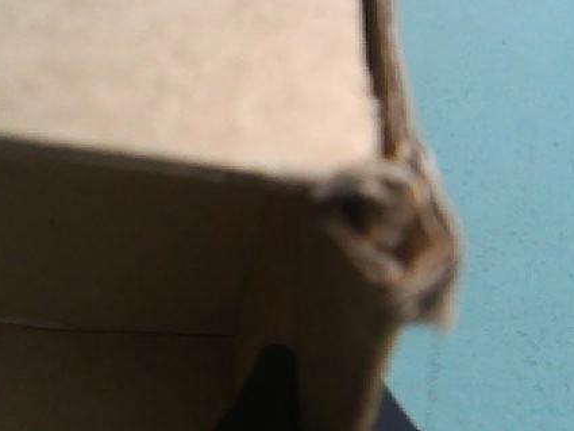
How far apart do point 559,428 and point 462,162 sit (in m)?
0.133

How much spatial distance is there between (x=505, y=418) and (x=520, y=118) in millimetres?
161

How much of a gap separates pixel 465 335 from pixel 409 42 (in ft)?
0.545

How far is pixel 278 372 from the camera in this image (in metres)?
0.105

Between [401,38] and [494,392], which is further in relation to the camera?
[401,38]

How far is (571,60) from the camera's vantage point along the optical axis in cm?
38.3

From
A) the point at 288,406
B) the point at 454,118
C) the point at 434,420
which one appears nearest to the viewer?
the point at 288,406

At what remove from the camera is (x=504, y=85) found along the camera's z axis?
0.366 m

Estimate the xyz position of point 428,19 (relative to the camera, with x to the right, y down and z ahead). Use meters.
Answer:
(0.081, -0.111, 0.378)

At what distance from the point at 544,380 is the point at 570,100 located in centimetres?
16.2

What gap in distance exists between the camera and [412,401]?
279 mm

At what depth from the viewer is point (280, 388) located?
0.100 m

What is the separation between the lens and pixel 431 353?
290mm

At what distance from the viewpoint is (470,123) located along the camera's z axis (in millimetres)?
351

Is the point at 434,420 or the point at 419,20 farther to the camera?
the point at 419,20

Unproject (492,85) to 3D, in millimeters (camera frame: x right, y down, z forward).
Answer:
(113, -71, 364)

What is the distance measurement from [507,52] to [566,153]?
6.9cm

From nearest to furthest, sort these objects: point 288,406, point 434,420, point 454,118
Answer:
1. point 288,406
2. point 434,420
3. point 454,118

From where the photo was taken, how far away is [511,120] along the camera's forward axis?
1.167ft

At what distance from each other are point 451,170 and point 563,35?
0.419 feet

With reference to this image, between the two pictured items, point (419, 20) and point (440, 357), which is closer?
point (440, 357)

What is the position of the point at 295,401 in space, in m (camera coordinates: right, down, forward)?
(0.001, 0.028, 0.099)

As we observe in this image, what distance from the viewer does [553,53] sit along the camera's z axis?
383 millimetres
